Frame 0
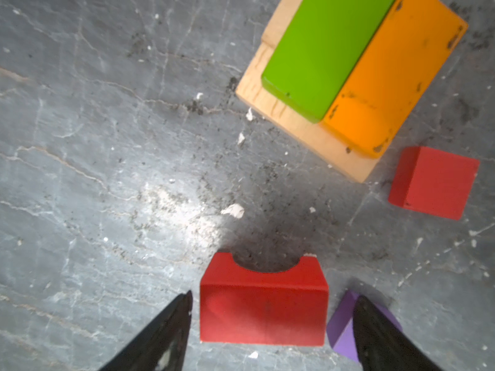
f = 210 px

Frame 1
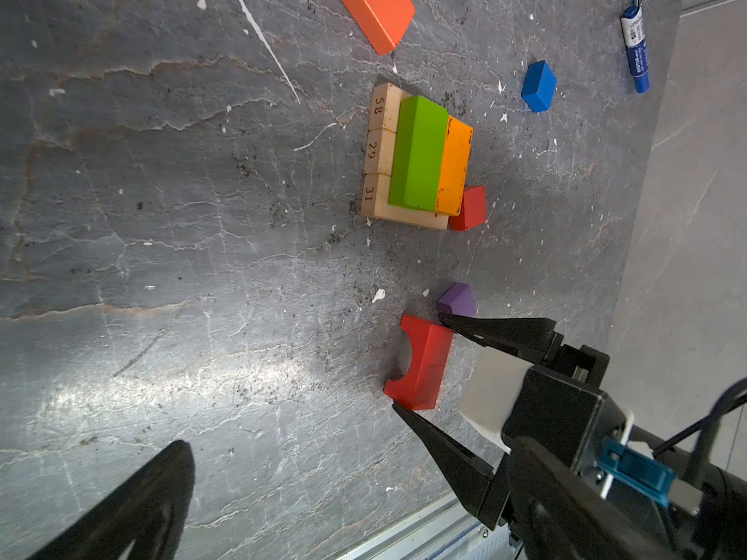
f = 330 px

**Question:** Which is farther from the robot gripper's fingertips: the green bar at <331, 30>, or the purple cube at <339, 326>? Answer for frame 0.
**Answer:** the green bar

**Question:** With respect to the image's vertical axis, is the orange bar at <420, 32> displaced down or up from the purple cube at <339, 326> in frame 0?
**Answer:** up

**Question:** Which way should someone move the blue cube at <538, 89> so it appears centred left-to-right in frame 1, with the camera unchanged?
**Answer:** left

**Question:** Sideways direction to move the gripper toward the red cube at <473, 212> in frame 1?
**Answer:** right

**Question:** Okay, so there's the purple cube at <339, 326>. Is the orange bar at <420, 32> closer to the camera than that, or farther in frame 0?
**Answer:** closer

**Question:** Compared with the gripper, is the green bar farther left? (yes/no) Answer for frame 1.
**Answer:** no

